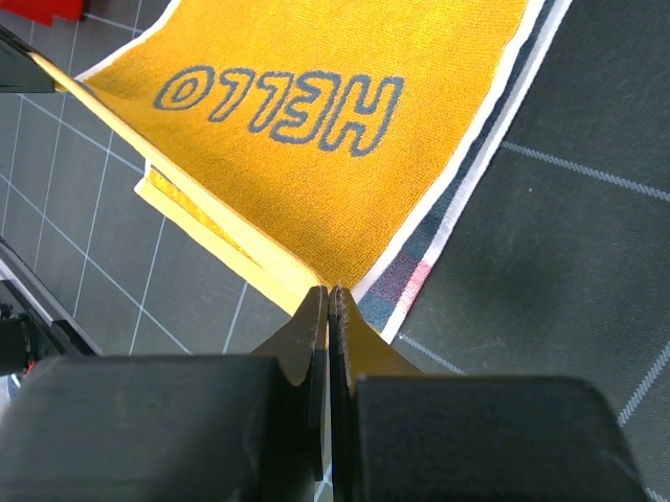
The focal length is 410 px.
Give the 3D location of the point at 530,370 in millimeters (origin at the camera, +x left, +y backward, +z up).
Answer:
(-88, -185, -55)

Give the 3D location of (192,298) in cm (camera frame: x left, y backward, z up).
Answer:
(11.2, -31.6, -3.7)

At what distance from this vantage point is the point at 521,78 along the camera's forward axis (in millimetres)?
183

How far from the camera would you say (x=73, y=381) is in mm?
33

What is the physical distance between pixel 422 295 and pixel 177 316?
208mm

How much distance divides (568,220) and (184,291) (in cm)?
26.7

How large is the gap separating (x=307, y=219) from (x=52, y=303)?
15.29 inches

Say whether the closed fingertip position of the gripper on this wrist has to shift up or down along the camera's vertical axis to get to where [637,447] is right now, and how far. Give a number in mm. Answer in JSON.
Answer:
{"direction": "down", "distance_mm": 62}

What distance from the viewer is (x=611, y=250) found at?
6.57 inches

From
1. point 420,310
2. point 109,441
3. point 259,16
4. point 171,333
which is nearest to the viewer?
point 109,441

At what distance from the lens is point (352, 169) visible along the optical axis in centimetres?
20.9

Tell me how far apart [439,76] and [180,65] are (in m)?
0.178

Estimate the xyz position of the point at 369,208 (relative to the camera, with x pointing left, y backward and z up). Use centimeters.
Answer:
(-1.6, -20.3, 2.1)

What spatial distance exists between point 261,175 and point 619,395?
19.6 centimetres

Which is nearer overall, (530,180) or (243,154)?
(530,180)

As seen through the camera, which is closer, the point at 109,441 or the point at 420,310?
the point at 109,441

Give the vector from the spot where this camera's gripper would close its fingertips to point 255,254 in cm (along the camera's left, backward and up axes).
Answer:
(3.3, -3.1, 1.6)

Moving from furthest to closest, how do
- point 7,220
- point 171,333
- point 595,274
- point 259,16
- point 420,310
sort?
point 7,220 > point 171,333 > point 259,16 > point 420,310 > point 595,274

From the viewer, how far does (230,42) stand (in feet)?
0.871

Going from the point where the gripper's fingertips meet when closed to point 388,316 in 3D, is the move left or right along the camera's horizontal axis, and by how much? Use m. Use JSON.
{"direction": "right", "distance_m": 0.031}

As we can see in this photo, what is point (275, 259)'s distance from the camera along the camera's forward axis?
170 millimetres

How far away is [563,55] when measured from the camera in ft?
0.572

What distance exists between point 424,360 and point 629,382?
8.8 centimetres

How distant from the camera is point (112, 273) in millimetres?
378

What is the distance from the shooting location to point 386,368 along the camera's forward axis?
0.081 m

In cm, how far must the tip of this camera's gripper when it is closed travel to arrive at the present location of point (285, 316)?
12.2
